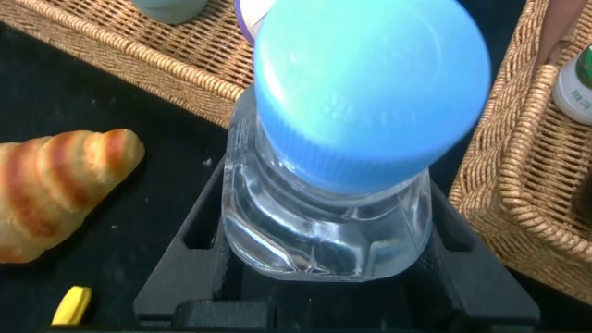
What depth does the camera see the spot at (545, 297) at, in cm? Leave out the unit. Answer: 17.8
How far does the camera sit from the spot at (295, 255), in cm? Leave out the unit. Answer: 8.8
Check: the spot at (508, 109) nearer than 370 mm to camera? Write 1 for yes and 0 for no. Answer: 1
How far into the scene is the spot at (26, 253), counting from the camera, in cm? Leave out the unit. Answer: 18.7
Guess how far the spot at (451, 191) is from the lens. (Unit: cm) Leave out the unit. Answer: 19.9
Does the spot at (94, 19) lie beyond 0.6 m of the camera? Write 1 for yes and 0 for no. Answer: 0
